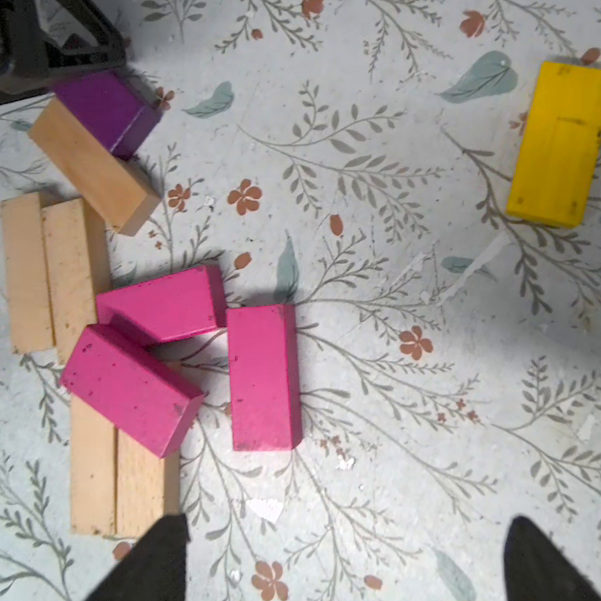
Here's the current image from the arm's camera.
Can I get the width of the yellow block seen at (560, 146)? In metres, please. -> 0.03 m
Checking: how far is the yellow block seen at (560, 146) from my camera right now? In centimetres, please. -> 19 cm
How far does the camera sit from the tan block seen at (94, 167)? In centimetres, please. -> 23 cm
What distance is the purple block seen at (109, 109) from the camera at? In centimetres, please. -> 23 cm
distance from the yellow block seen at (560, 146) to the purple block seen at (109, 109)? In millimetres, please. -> 212 mm
